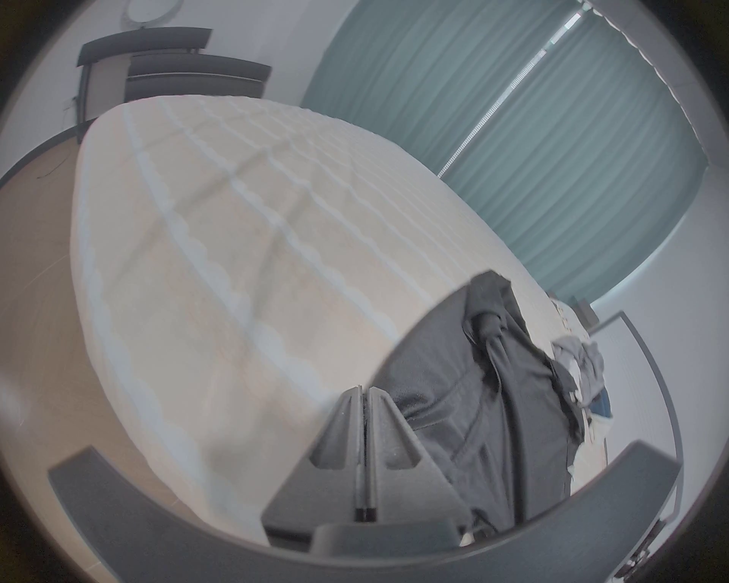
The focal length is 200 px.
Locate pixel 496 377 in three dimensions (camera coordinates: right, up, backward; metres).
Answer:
(0.147, -0.095, -0.182)

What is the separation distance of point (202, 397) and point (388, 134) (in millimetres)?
1890

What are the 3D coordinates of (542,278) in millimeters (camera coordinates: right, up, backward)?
(1491, 111, -1288)

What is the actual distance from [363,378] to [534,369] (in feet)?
1.14

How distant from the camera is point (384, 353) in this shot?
0.472 ft

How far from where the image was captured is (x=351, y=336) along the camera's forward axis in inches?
5.42

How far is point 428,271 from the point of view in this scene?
253mm

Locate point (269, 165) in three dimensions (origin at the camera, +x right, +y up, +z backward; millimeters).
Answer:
(-119, 158, -207)

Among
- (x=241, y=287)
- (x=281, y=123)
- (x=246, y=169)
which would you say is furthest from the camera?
(x=281, y=123)

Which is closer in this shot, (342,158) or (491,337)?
(491,337)

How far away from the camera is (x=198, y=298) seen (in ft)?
0.32

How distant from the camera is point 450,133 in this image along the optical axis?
1143 mm

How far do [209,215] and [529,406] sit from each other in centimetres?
43.0

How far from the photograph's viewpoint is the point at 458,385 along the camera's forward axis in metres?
0.16

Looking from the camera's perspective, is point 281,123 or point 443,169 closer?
point 281,123

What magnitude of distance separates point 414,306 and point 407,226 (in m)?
0.16

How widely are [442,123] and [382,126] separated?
1.634 feet

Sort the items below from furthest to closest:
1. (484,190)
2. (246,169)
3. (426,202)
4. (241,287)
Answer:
(484,190), (426,202), (246,169), (241,287)

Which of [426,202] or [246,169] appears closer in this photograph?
[246,169]

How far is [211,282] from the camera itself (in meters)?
0.10

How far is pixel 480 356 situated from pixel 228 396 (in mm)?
230

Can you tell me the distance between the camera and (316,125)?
1.389 feet

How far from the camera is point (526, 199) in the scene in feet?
3.64
